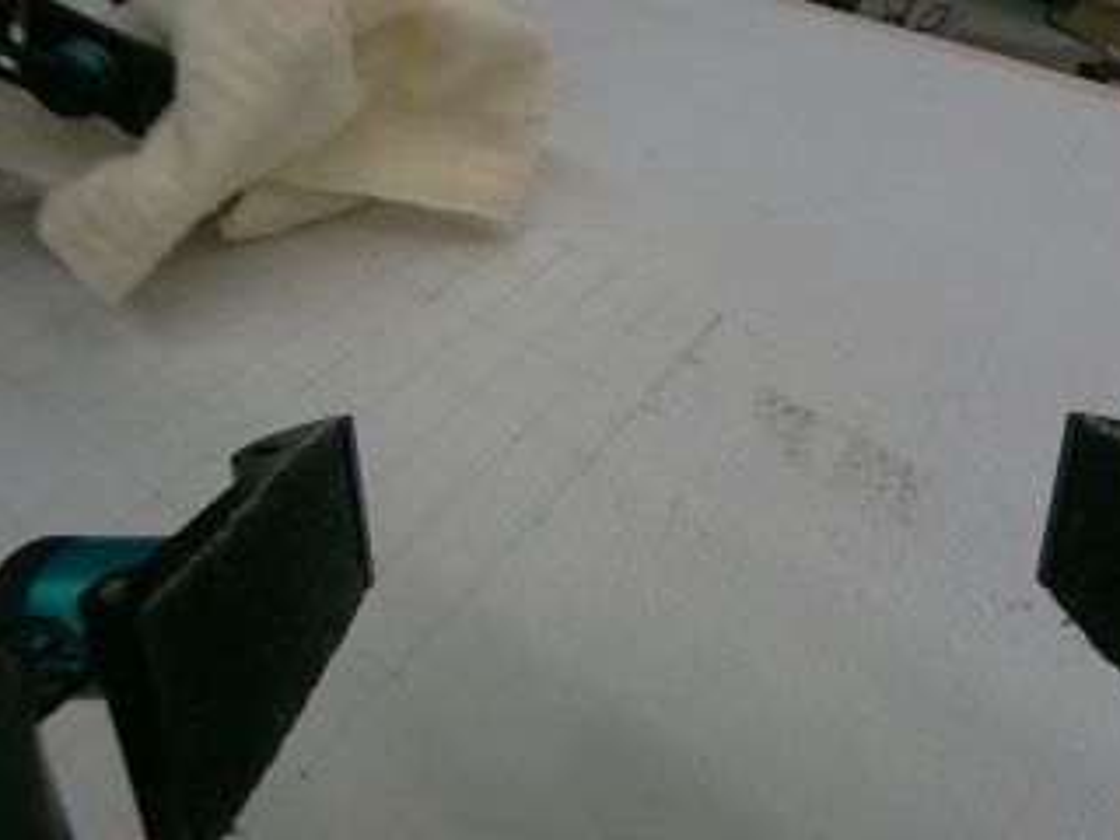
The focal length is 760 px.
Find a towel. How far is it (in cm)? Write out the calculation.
Pixel: (351, 99)
Opposite edges: (16, 173), (554, 61)
Span in the image = sqrt((554 - 16)**2 + (173 - 61)**2) = 550 px
Real span ~ 16.6 cm
Depth = focal length * real span / span in the image = 760 * 16.6 / 550 = 22.9 cm
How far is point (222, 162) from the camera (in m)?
0.204
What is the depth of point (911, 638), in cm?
16.8
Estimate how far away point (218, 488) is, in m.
0.185
